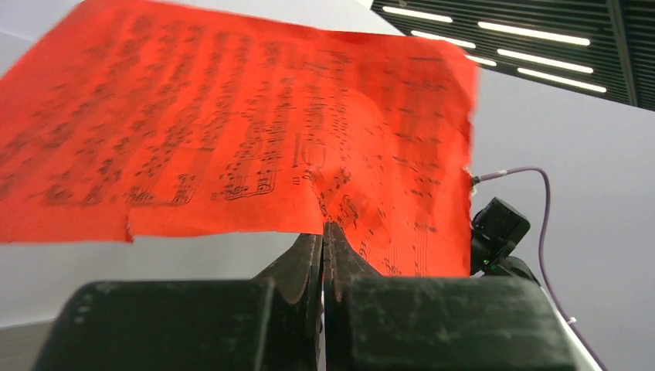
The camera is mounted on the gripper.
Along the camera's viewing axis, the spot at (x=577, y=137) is 806 millimeters out.
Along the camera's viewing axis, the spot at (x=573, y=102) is 818 millimeters out.
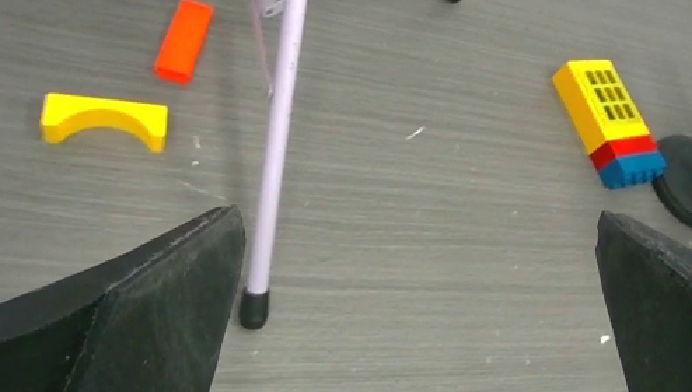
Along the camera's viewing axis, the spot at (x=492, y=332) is 473 millimeters out.
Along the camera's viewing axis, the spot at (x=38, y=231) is 413 millimeters out.
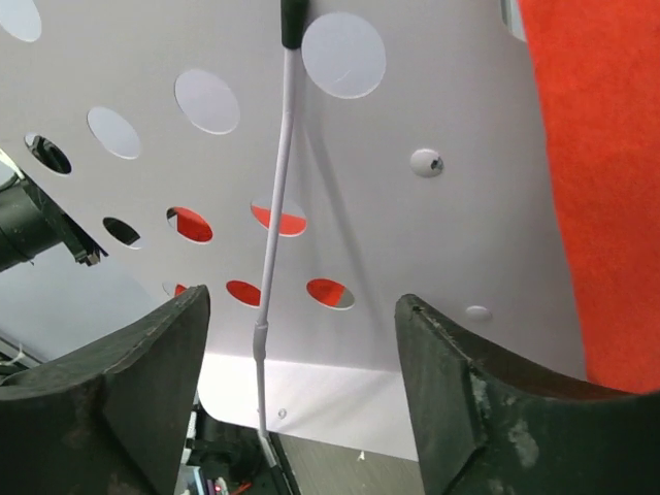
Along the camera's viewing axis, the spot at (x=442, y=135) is 109 millimeters out.
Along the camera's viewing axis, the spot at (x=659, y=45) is 71 millimeters out.
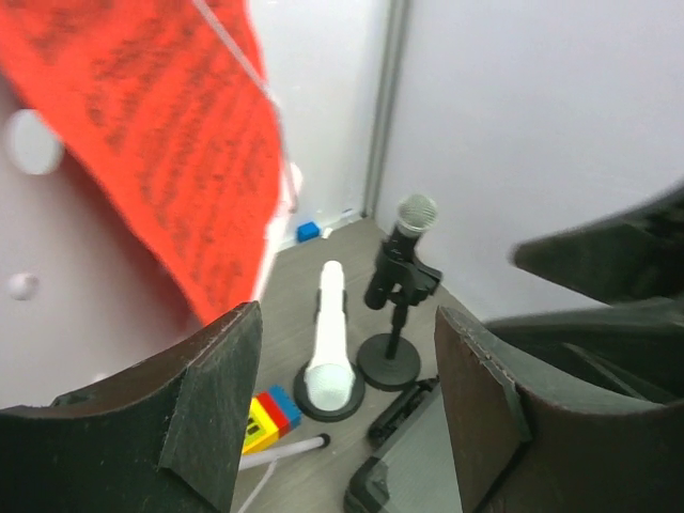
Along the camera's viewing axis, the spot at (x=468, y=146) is 802 millimeters out.
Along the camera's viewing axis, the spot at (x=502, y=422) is 82 millimeters out.
